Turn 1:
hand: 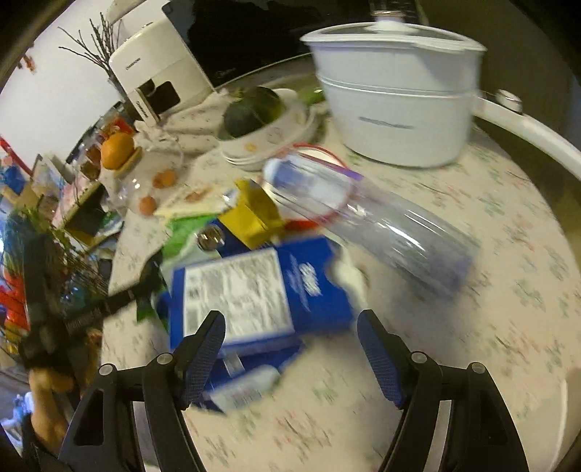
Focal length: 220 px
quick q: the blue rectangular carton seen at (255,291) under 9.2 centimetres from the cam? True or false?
False.
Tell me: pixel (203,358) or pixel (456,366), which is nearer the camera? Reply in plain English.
pixel (203,358)
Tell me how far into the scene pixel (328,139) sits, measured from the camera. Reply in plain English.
32.4 centimetres or so.
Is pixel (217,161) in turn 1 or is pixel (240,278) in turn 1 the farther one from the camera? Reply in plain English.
Looks like pixel (217,161) in turn 1.
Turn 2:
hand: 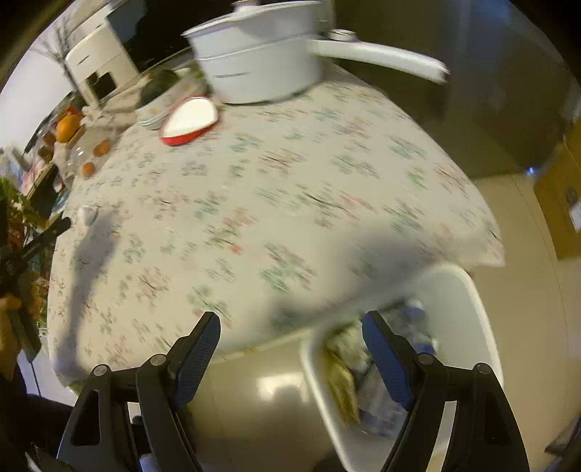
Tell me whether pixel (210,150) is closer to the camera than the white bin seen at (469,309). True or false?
False.
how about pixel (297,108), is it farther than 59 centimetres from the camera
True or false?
False.
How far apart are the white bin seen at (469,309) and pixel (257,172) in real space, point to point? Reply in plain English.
It's about 31.4 centimetres.
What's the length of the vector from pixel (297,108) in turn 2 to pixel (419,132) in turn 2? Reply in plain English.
About 19.0 centimetres, straight-line.
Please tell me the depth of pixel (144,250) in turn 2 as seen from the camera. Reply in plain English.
The depth is 24.4 centimetres.
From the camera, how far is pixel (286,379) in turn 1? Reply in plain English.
Maybe 18.6 centimetres.
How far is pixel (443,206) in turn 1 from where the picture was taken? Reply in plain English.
21.1 centimetres from the camera.
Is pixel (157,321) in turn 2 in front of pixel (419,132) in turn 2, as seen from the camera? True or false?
True.
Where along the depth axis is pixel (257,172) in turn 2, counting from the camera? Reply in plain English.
Roughly 25.5 centimetres.
